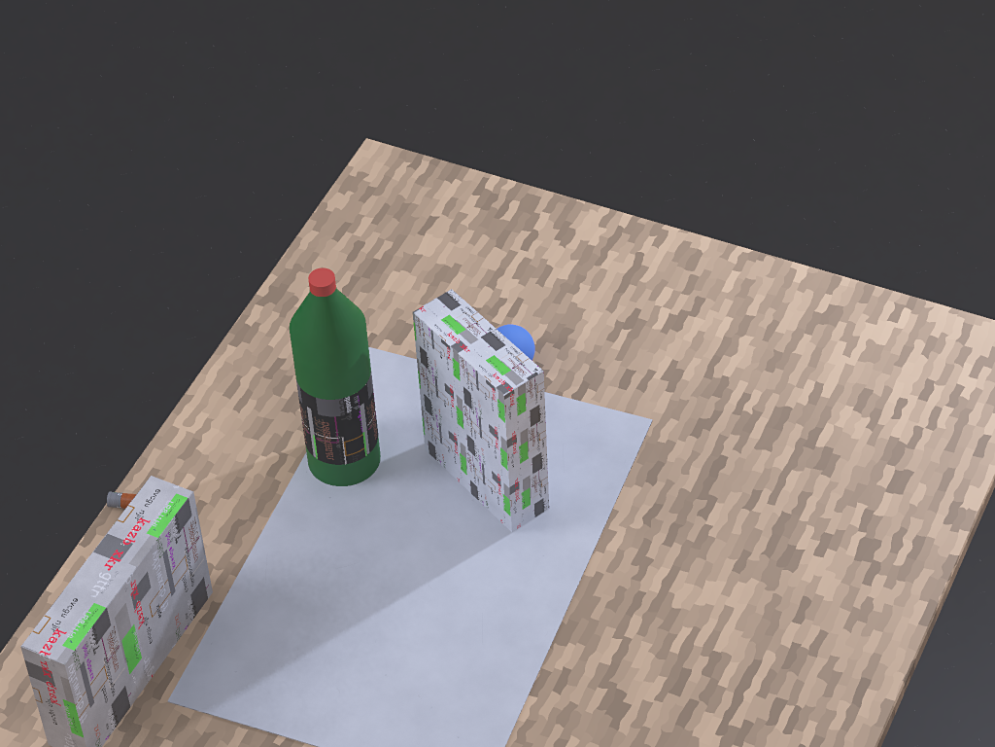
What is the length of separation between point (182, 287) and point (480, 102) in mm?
666

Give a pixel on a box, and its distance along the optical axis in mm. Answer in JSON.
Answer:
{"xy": [119, 617], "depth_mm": 2947}

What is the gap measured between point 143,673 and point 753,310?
2.980ft

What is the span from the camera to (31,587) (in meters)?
4.158

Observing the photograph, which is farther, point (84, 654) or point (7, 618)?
point (7, 618)

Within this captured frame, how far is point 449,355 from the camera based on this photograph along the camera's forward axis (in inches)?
121.35

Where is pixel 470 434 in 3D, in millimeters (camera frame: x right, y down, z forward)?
(-31, 70, 3145)

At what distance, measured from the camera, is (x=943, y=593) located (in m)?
3.111

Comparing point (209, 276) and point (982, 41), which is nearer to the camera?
point (209, 276)

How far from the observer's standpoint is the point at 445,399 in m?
3.155

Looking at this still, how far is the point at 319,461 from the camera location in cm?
322.9

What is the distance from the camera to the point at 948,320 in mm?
3396

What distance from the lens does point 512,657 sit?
3071 mm

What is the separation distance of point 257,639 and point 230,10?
2.202 meters

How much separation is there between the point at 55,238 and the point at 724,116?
1.187 metres

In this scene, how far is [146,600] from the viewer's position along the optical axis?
9.828ft

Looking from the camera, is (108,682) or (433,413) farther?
(433,413)

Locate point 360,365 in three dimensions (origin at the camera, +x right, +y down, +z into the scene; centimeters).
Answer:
(-15.6, -0.9, 312.0)
